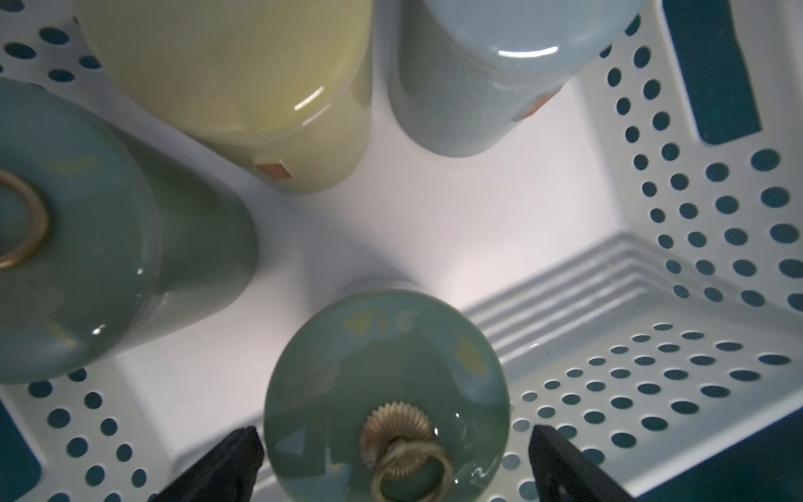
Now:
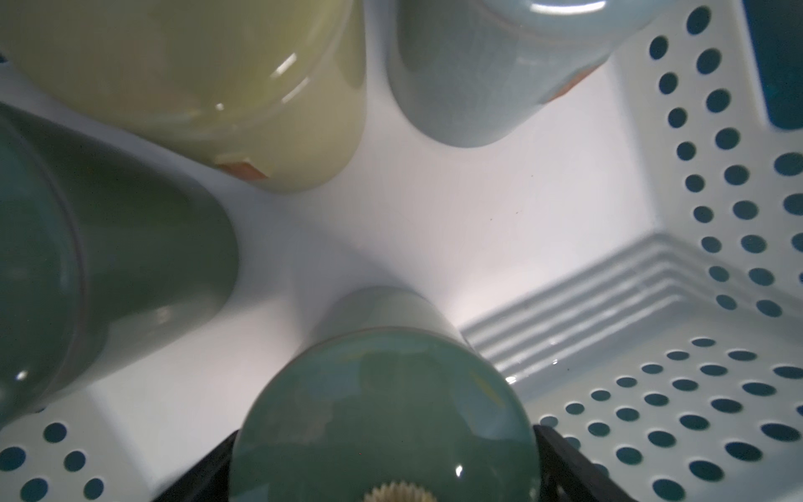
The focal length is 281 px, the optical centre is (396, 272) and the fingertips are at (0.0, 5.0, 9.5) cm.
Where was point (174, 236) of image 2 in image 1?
[211, 226]
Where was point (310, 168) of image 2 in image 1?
[325, 171]
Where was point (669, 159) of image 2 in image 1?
[628, 168]
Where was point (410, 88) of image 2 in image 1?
[408, 107]
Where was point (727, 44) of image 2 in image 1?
[664, 76]
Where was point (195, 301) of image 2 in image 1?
[225, 283]
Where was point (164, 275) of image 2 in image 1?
[206, 256]
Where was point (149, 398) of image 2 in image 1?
[173, 373]
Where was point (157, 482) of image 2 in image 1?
[177, 454]
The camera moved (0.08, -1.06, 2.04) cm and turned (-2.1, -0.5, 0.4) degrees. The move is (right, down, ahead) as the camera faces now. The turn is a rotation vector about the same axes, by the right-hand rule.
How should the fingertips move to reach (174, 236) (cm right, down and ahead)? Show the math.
Match in image 1: (211, 226)
Lens distortion: small
Corrected for the turn = (211, 226) rotated by (2.1, 0.5, -0.4) degrees = (213, 217)
Disparity in x = 213 - 174 = 39 px
Pixels from centre = 213 - 396 = -183 px
Depth = (focal length · move right - pixels from centre · move ahead) / disparity = (281 · 0.08 - (-183) · 2.04) / 39 = (22.48 - (-373.32)) / 39 = 395.8 / 39 = 10.1 cm
Right of the camera = (x - centre x) · depth / focal length = (174 - 396) · 10.1 / 281 = -8.0 cm
Down from the camera = (y - centre y) · depth / focal length = (236 - 272) · 10.1 / 281 = -1.3 cm
Offset = (right, down, depth) - fingertips = (-8.0, -1.3, 10.1) - (0.0, 5.0, 9.5) = (-8.0, -6.3, 0.6) cm
Between the fingers? no
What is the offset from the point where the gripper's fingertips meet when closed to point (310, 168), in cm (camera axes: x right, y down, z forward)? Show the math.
Match in image 1: (325, 171)
Lens distortion: small
Corrected for the turn = (325, 171) rotated by (2.1, 0.5, -0.4) degrees = (326, 160)
Disparity in x = 326 - 310 = 16 px
Pixels from centre = 326 - 396 = -70 px
Depth = (focal length · move right - pixels from centre · move ahead) / disparity = (281 · 0.08 - (-70) · 2.04) / 16 = (22.48 - (-142.8)) / 16 = 165.28 / 16 = 10.3 cm
Right of the camera ≈ -3.2 cm
Down from the camera ≈ -3.6 cm
Offset = (right, down, depth) - fingertips = (-3.2, -3.6, 10.3) - (0.0, 5.0, 9.5) = (-3.2, -8.6, 0.8) cm
Between the fingers? no
